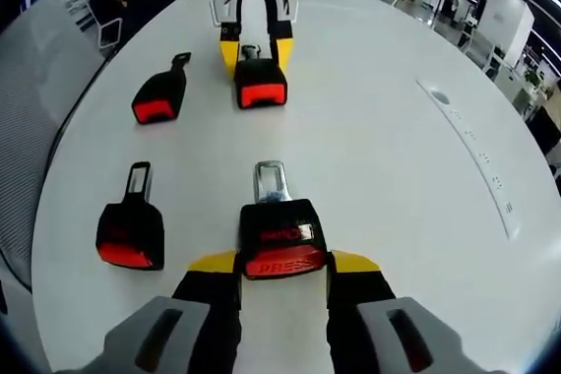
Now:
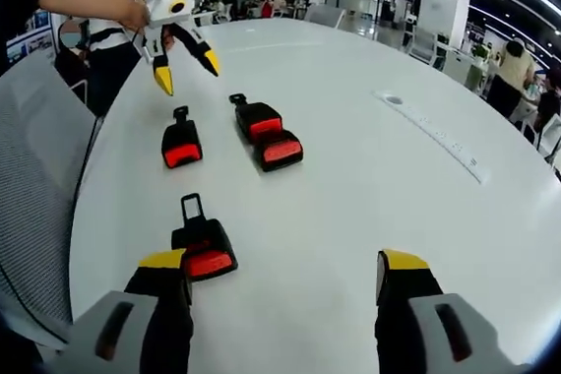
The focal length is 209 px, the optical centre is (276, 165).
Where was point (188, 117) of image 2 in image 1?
[185, 66]
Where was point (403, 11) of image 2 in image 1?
[464, 12]
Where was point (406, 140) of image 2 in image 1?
[443, 152]
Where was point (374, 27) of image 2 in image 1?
[433, 19]
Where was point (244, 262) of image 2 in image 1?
[173, 262]
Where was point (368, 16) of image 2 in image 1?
[429, 7]
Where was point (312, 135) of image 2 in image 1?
[323, 113]
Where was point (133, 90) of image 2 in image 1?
[151, 31]
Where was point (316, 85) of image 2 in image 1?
[351, 53]
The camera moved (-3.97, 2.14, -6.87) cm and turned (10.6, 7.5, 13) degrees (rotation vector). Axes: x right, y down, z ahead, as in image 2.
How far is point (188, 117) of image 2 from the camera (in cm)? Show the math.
Match in image 1: (185, 66)
Lens distortion: too large to triangulate
Depth by eye ~ 33.1 cm
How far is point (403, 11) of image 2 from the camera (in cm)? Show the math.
Match in image 1: (464, 12)
Lens distortion: too large to triangulate
Depth by eye ~ 329.8 cm
